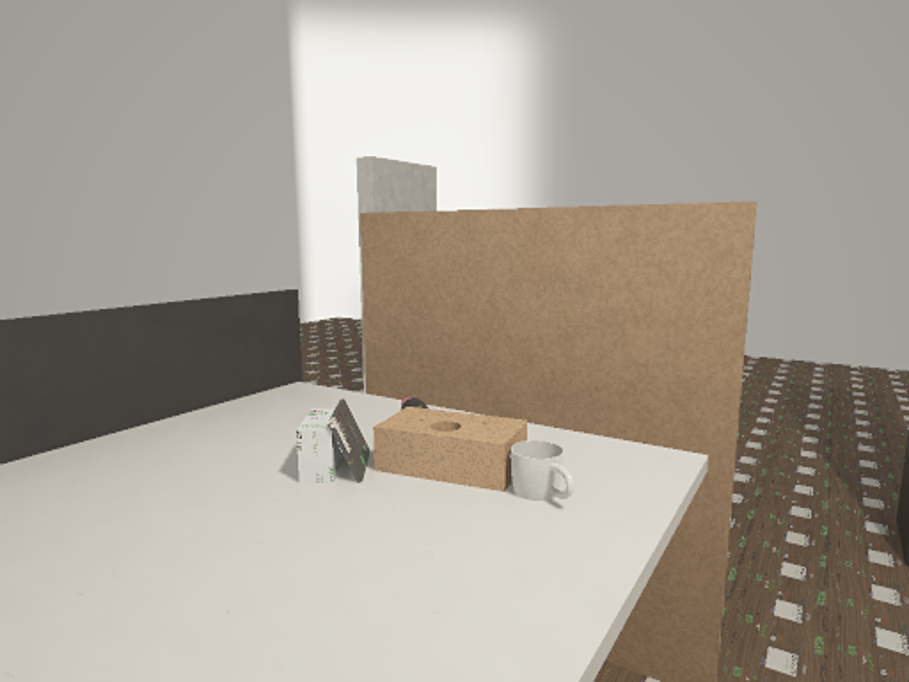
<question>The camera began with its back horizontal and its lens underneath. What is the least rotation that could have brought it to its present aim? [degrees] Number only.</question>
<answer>80</answer>
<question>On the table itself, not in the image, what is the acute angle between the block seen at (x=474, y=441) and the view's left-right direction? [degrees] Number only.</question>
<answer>22</answer>
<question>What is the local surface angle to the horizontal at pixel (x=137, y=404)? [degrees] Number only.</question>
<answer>90</answer>
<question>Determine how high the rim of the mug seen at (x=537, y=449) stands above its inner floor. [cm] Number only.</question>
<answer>5</answer>
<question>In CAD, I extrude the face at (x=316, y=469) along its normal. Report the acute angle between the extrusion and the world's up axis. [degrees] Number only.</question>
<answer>90</answer>
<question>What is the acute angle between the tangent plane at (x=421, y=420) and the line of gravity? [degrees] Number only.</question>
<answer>89</answer>
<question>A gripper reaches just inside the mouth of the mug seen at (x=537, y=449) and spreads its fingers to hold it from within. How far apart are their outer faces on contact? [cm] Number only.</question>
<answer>7</answer>
